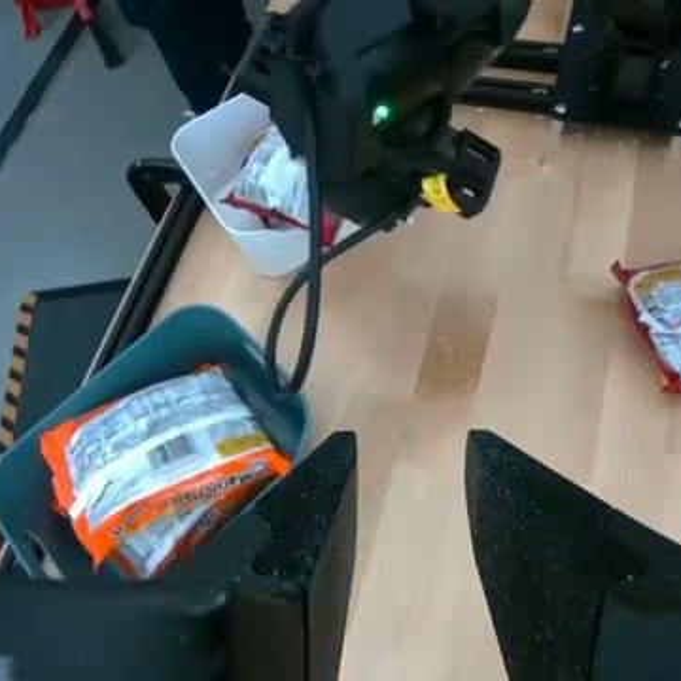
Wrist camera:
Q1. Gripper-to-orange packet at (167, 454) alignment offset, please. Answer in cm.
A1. Left by 12.9 centimetres; down by 14.3 centimetres

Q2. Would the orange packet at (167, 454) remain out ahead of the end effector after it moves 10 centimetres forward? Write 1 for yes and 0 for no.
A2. 1

